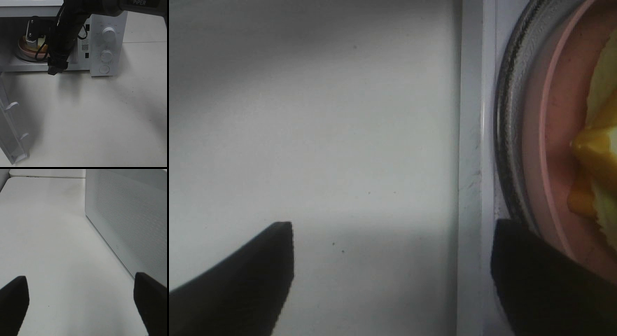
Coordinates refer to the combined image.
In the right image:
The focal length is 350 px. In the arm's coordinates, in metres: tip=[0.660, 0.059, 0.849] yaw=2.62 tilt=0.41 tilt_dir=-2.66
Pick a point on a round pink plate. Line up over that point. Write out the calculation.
Round pink plate: at (550, 139)
Where the gripper would land: (349, 198)
Offset right in the picture ≈ 0.109 m
Offset up in the picture ≈ 0.039 m
Picture right, in the arm's axes = (cos(yaw), sin(yaw)) = (cos(2.62), sin(2.62)) = (-0.867, 0.498)
Picture up, in the arm's axes = (-sin(yaw), cos(yaw)) = (-0.498, -0.867)
Move = offset right × picture right + offset up × picture up = 0.109 × (-0.867, 0.498) + 0.039 × (-0.498, -0.867) = (-0.114, 0.020) m
New position = tip + move = (0.660, 0.059) + (-0.114, 0.020) = (0.546, 0.079) m
Distance to move = √((-0.114)² + 0.020²) = 0.116 m
Lined up already (within 0.02 m)? 0.116 ≥ 0.02, so no
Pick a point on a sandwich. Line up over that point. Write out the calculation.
Sandwich: at (597, 150)
Where the gripper would land: (349, 198)
Offset right in the picture ≈ 0.100 m
Offset up in the picture ≈ 0.033 m
Picture right, in the arm's axes = (cos(yaw), sin(yaw)) = (cos(2.62), sin(2.62)) = (-0.867, 0.498)
Picture up, in the arm's axes = (-sin(yaw), cos(yaw)) = (-0.498, -0.867)
Move = offset right × picture right + offset up × picture up = 0.100 × (-0.867, 0.498) + 0.033 × (-0.498, -0.867) = (-0.103, 0.021) m
New position = tip + move = (0.660, 0.059) + (-0.103, 0.021) = (0.557, 0.080) m
Distance to move = √((-0.103)² + 0.021²) = 0.105 m
Lined up already (within 0.02 m)? 0.105 ≥ 0.02, so no
